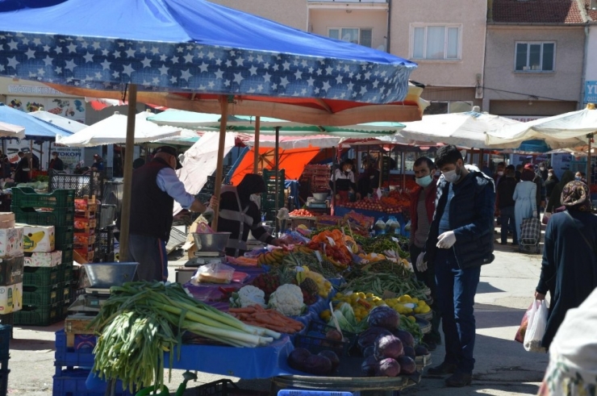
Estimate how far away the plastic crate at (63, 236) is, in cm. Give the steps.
Edge pixels: (62, 225), (62, 250)
Actual size ≈ 28.1 cm
Size in pixels = 250 - 225 = 25 px
Focal length ≈ 770 px
Distance from the camera = focal length * actual size / size in pixels = 770 * 28.1 / 25 = 865.5 cm
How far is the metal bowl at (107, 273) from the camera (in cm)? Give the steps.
Edge pixels: (83, 265), (138, 263)
Actual size ≈ 35.9 cm
Size in pixels = sqrt((138 - 83)^2 + (265 - 263)^2) = 55 px
Distance from the camera = focal length * actual size / size in pixels = 770 * 35.9 / 55 = 502.6 cm
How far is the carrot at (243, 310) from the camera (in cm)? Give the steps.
Edge pixels: (228, 311), (255, 308)
Actual size ≈ 18.7 cm
Size in pixels = sqrt((255 - 228)^2 + (311 - 308)^2) = 27 px
Distance from the camera = focal length * actual size / size in pixels = 770 * 18.7 / 27 = 533.3 cm
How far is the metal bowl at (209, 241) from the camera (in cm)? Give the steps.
Edge pixels: (193, 235), (229, 236)
Actual size ≈ 34.8 cm
Size in pixels = sqrt((229 - 193)^2 + (236 - 235)^2) = 36 px
Distance from the camera = focal length * actual size / size in pixels = 770 * 34.8 / 36 = 744.3 cm
